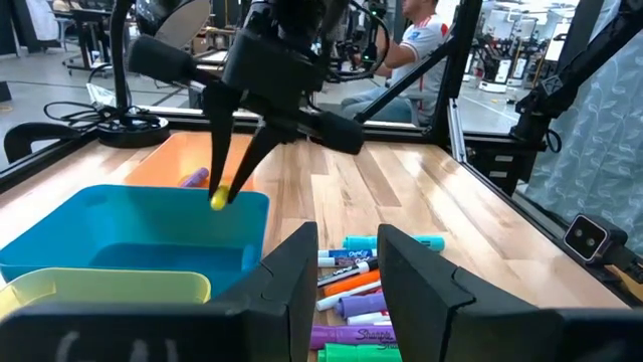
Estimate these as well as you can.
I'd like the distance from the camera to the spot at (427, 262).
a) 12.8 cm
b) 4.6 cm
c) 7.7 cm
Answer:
c) 7.7 cm
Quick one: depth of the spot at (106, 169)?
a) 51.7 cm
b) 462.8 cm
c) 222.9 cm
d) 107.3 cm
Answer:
a) 51.7 cm
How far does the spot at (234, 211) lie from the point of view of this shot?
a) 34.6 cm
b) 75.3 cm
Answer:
a) 34.6 cm
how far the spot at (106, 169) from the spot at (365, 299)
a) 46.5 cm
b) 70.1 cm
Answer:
a) 46.5 cm
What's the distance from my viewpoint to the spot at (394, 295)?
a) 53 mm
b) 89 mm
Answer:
b) 89 mm
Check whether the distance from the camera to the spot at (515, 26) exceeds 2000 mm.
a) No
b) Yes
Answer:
b) Yes
